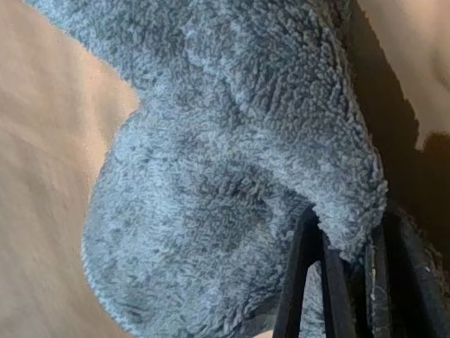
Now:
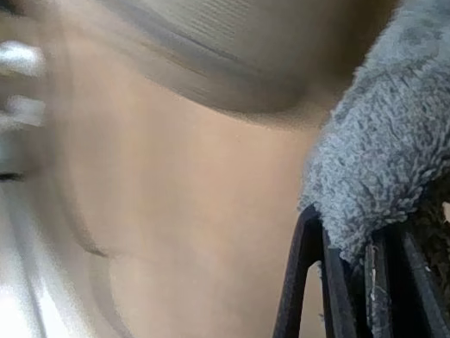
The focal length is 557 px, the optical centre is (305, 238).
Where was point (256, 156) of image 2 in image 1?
out of view
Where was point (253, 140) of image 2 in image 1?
out of view
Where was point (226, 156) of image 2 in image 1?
out of view
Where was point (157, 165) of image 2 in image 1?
out of view
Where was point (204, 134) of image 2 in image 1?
out of view
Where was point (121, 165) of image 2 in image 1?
out of view
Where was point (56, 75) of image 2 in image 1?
out of view
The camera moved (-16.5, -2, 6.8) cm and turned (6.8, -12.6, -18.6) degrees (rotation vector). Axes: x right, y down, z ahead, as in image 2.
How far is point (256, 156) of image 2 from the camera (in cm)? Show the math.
Match in image 1: out of view, so can't triangulate
Estimated depth ≈ 43.1 cm
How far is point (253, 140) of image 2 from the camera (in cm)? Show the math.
Match in image 1: out of view, so can't triangulate
Estimated depth ≈ 42.6 cm
